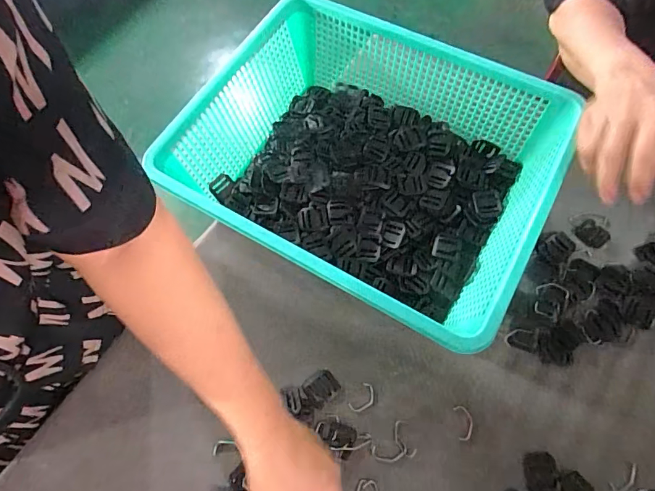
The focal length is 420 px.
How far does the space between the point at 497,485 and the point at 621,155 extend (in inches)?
13.05

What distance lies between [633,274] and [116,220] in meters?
0.547

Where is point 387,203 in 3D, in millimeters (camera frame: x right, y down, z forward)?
(73, -51, 504)

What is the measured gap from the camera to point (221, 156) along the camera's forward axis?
514mm

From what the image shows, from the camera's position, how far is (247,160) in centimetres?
55.4

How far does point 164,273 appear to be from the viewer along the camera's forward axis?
1.031 feet

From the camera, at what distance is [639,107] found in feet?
1.195

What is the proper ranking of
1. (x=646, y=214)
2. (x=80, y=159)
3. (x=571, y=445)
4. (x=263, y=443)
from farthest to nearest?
(x=646, y=214) > (x=571, y=445) > (x=263, y=443) > (x=80, y=159)

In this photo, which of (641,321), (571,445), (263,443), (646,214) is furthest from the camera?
(646,214)

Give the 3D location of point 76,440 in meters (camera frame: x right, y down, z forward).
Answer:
(-0.266, 0.206, 0.451)

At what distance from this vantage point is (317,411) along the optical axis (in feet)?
1.457

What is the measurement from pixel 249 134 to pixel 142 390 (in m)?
0.331

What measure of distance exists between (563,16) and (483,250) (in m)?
0.338

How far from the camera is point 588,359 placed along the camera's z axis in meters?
0.456

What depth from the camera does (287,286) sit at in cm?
49.5

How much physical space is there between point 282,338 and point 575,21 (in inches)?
21.03

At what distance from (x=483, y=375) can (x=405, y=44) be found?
393mm

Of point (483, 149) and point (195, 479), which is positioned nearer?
point (195, 479)

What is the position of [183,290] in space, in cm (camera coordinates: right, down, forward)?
(-11.0, 3.4, 32.2)

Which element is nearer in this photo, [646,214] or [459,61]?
[459,61]

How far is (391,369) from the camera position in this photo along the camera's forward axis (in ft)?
1.515

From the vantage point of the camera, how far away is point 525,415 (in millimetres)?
438

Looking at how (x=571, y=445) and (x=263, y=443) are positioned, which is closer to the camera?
(x=263, y=443)
